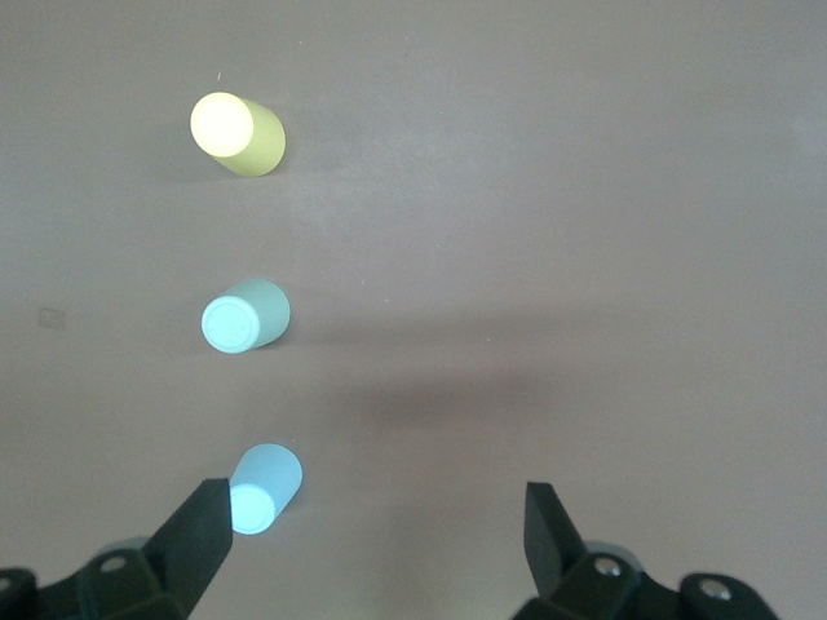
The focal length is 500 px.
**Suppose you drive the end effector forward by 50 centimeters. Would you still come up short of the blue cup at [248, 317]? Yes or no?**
no

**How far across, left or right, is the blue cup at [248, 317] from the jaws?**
Roughly 14.6 centimeters to the left.

